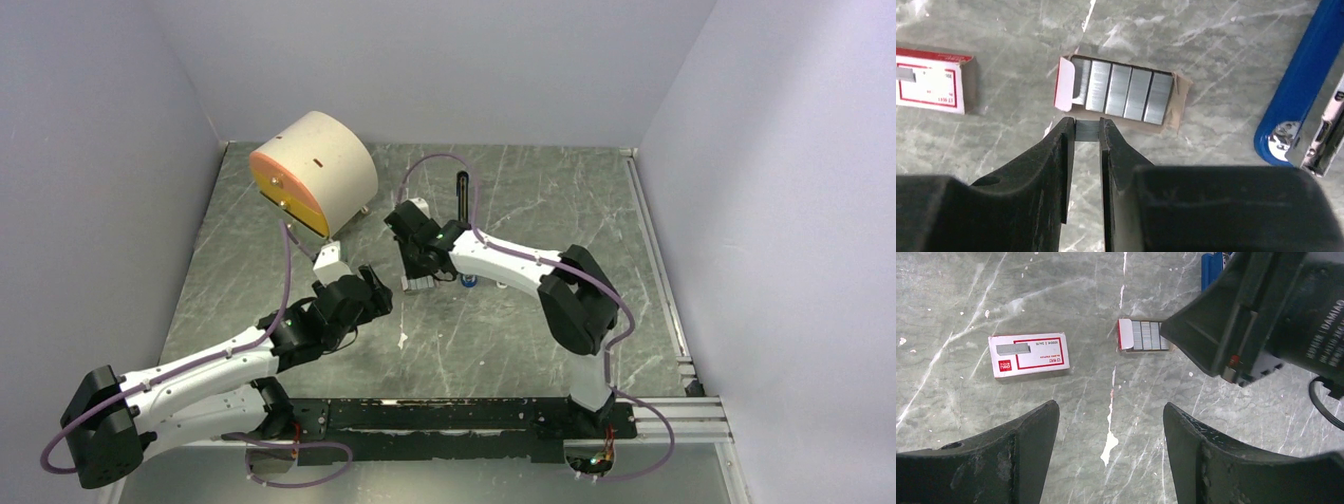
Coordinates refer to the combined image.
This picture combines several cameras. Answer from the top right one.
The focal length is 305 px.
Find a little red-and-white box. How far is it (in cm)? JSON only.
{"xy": [921, 81], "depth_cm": 20.5}
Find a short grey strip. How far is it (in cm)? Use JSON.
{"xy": [1086, 131], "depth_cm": 15.5}
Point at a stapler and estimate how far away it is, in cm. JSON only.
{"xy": [1323, 46], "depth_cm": 17.6}
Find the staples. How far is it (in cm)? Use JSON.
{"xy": [1122, 95], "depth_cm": 20.2}
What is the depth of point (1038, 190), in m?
0.07
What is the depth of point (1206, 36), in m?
0.19
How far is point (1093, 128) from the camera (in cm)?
15.5
